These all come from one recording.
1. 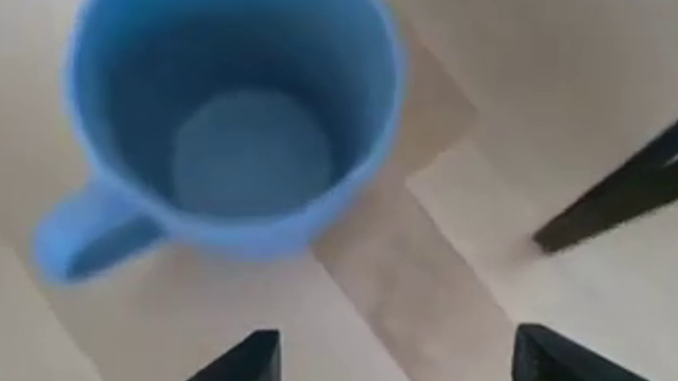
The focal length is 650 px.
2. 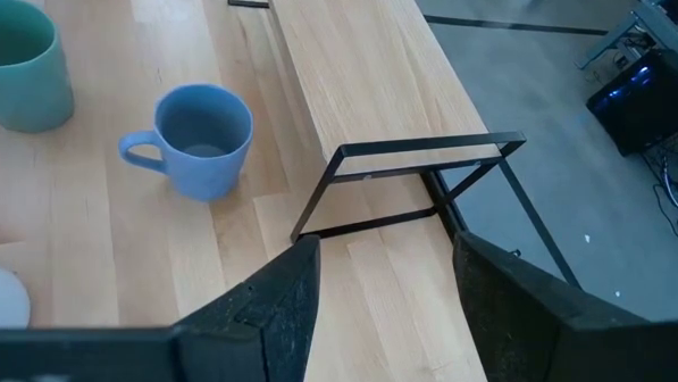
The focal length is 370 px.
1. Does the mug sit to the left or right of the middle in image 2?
left
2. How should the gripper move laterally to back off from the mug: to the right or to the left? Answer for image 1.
right
